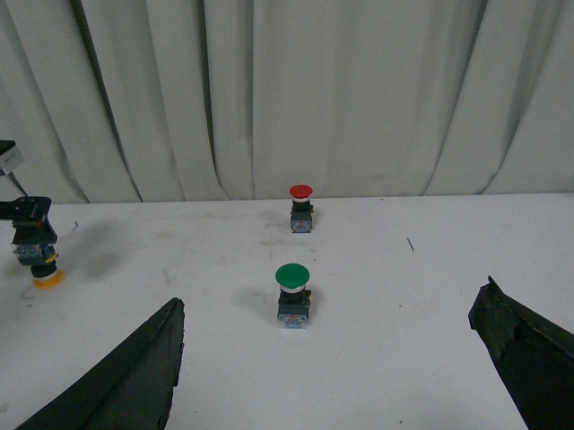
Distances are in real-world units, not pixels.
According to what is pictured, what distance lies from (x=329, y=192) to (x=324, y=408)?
1.402 ft

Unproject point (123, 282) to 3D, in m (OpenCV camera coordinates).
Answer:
(-0.236, 0.091, 0.511)

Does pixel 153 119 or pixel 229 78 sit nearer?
pixel 229 78

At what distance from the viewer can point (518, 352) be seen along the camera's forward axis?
8.4cm

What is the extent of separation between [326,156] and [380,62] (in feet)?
0.582

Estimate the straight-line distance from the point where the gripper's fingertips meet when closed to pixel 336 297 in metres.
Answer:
0.381

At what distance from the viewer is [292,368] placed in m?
0.378

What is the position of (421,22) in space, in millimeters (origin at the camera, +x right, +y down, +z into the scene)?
(194, -287, 516)

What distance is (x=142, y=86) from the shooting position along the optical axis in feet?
1.875

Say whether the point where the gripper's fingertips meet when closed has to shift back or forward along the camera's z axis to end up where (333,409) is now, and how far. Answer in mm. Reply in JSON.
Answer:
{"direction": "forward", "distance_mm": 238}

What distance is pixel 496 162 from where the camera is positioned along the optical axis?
0.646 meters

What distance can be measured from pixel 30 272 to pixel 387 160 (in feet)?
2.006

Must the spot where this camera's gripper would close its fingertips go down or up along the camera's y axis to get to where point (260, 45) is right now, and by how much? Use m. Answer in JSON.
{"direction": "up", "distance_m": 0.280}

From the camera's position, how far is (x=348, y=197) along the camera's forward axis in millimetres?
706

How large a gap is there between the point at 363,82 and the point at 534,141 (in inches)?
12.73

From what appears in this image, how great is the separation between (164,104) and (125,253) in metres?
0.249

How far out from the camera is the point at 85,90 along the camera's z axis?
57.4 centimetres

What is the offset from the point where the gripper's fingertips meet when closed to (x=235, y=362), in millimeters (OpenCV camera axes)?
(-65, 134, 287)

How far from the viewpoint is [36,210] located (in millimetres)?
437

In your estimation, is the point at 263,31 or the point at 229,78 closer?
the point at 263,31

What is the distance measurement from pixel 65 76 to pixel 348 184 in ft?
1.673

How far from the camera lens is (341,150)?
2.087ft

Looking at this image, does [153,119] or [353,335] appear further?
[153,119]

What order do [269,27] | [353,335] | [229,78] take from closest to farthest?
[353,335] < [269,27] < [229,78]

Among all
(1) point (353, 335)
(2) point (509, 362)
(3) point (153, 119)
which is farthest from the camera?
(3) point (153, 119)

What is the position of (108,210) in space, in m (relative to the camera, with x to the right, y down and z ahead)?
(-0.347, -0.016, 0.691)

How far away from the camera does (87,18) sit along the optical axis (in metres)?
0.509
